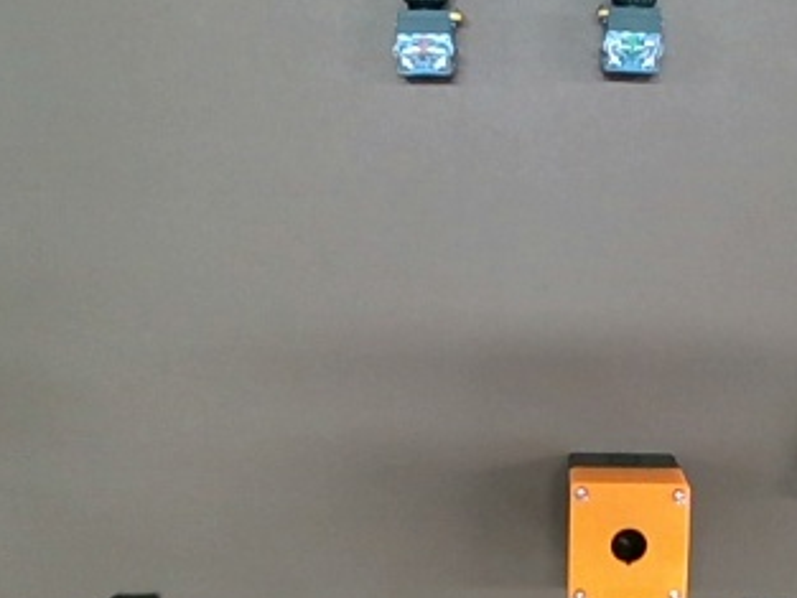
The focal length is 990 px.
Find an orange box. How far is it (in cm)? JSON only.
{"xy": [630, 500], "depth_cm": 59.6}
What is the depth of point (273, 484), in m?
0.660
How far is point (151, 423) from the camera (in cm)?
65.6
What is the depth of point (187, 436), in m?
0.657
